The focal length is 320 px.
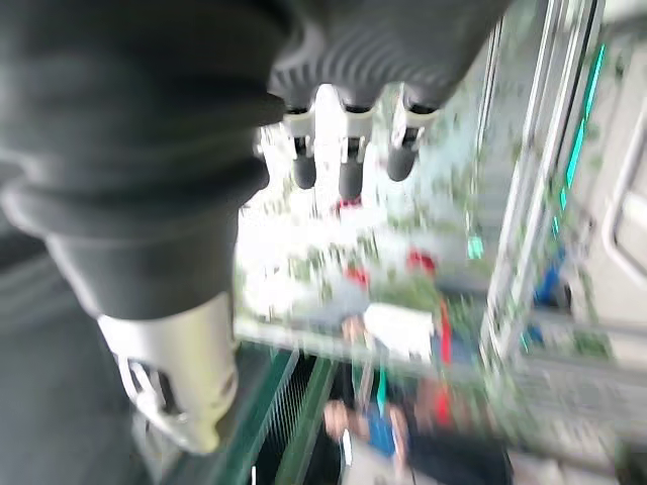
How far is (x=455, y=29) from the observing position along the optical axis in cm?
7.9

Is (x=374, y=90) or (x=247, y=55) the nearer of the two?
(x=247, y=55)

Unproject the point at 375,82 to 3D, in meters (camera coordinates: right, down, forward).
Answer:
(0.020, -0.052, 0.095)

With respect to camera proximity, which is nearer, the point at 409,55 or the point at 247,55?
the point at 247,55

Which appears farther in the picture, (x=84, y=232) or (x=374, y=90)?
(x=374, y=90)

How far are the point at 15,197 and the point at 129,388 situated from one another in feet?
0.188

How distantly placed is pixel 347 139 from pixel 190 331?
0.104 meters

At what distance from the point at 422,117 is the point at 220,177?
0.291 ft

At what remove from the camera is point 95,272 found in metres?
0.069

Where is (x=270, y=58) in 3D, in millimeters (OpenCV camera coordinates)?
(-8, -42, 68)

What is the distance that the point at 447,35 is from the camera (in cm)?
8.1

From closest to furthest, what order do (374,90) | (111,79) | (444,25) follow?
(111,79)
(444,25)
(374,90)

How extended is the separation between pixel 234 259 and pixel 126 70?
0.157 feet

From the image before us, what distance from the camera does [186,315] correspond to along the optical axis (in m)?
0.081

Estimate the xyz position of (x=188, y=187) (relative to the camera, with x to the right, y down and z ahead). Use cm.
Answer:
(-2.4, -1.4, 6.5)

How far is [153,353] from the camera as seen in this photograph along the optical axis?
0.085 meters

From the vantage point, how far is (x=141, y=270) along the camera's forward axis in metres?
0.070

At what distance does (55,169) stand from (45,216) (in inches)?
0.43

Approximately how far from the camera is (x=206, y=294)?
0.081 metres

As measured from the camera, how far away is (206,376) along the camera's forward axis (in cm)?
9.5

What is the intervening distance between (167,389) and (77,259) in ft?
0.147

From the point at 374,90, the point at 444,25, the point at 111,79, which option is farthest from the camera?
the point at 374,90

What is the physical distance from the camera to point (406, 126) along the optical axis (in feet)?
0.426
